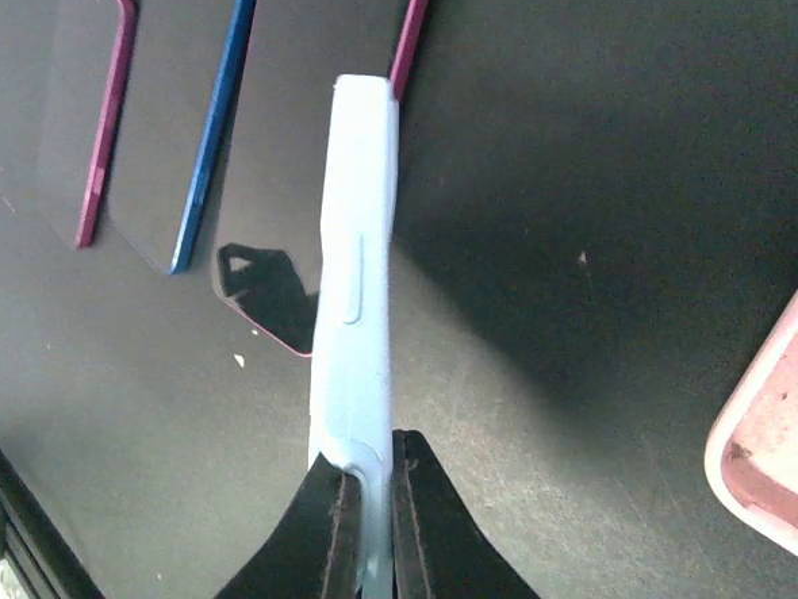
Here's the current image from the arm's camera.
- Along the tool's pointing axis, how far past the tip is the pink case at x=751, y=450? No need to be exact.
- approx. 2 centimeters
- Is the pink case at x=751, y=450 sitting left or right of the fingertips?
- right
